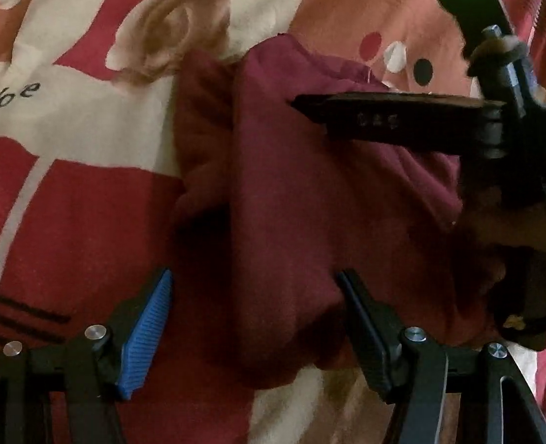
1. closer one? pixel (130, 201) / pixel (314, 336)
Pixel (314, 336).
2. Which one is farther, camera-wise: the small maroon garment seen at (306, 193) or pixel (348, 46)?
Pixel (348, 46).
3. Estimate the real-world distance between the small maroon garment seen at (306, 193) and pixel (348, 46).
21.3 centimeters.
